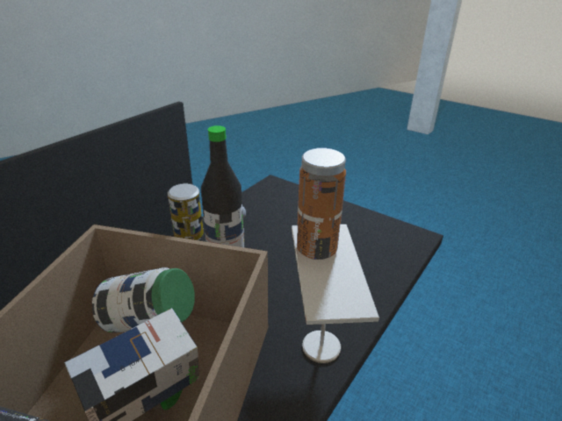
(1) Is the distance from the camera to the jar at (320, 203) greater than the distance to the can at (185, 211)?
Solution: no
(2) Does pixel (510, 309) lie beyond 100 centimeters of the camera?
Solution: yes
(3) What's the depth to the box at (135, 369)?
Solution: 46 centimeters
